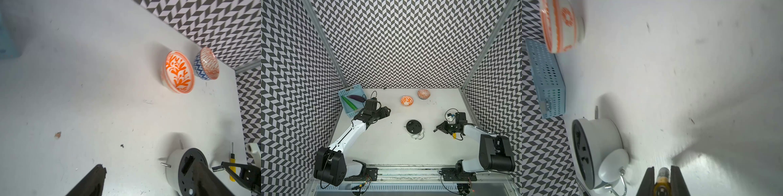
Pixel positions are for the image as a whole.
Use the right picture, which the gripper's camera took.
The gap between the jaw tips and the battery @ <662, 182> is about 2.2 cm.
